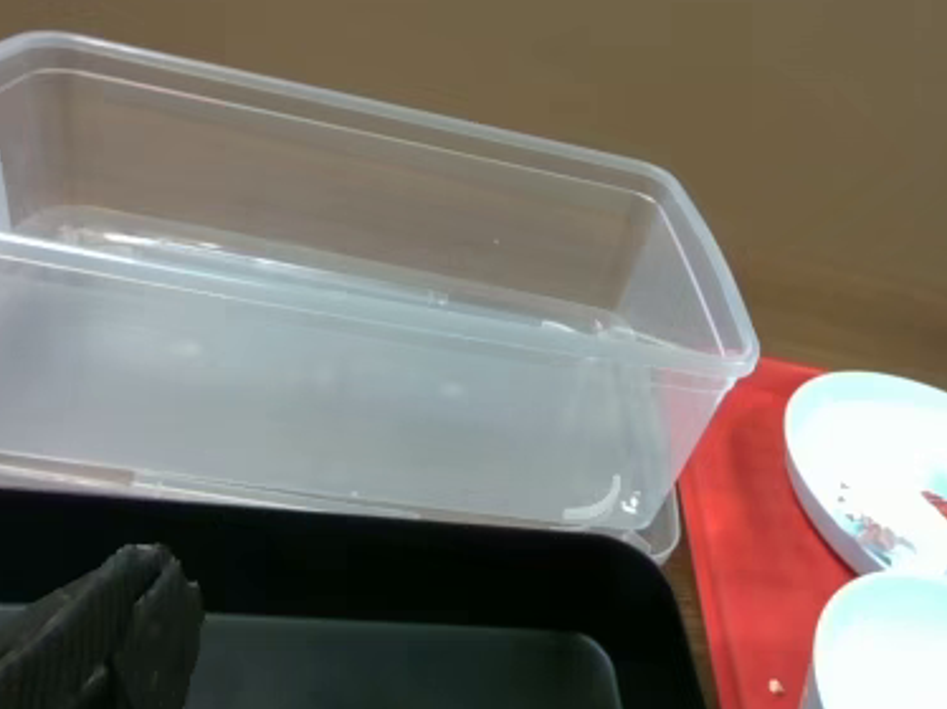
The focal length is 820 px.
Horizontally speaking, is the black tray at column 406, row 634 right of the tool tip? No.
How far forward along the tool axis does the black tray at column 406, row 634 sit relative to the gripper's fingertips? 0.126 metres.
